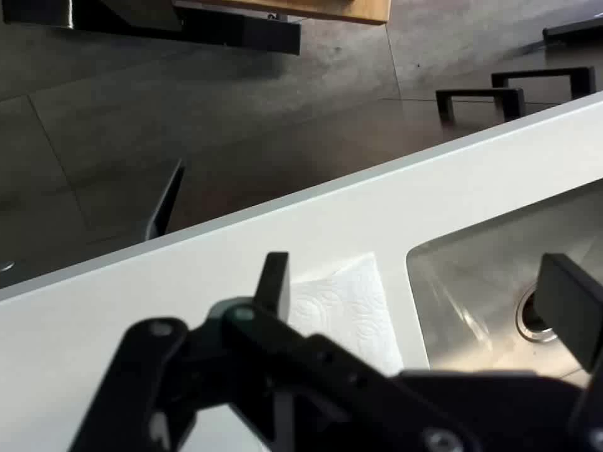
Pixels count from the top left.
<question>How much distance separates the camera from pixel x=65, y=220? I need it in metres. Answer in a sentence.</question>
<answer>From where the picture was taken, pixel x=65, y=220 is about 1.192m away.</answer>
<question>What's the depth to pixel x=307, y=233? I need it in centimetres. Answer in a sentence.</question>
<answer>From the viewpoint of this photo, pixel x=307, y=233 is 44.4cm away.</answer>
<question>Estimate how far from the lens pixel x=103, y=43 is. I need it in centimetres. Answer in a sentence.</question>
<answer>The z-distance from the camera to pixel x=103, y=43 is 109.1cm.</answer>
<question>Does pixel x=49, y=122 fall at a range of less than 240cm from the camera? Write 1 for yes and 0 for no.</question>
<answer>1</answer>
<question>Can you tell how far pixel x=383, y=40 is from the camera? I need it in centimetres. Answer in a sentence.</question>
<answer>In this image, the depth of pixel x=383, y=40 is roughly 118.3cm.</answer>
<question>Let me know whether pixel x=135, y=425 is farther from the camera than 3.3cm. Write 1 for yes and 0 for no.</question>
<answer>1</answer>
